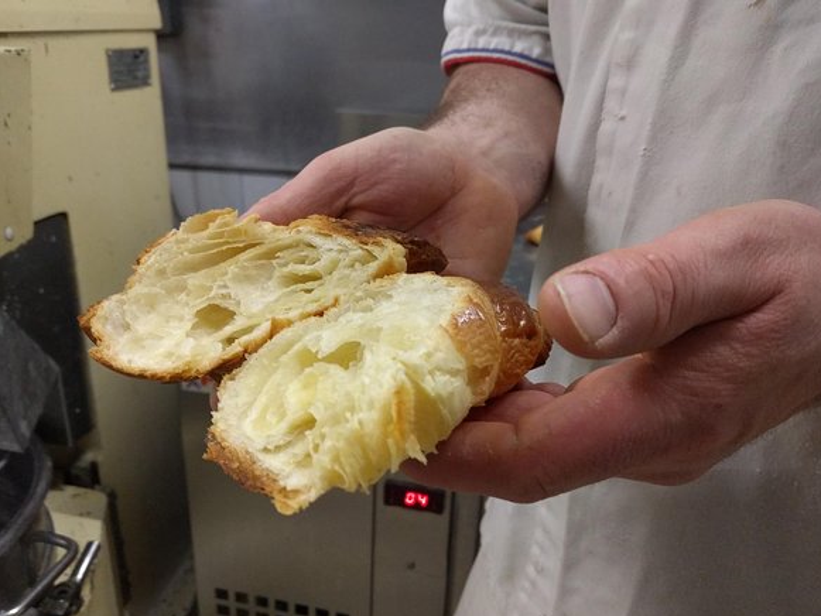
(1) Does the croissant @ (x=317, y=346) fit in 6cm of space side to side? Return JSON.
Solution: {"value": false}
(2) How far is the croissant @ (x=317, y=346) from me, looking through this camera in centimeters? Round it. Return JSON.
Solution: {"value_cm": 29}
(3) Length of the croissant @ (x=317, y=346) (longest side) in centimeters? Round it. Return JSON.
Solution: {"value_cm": 13}
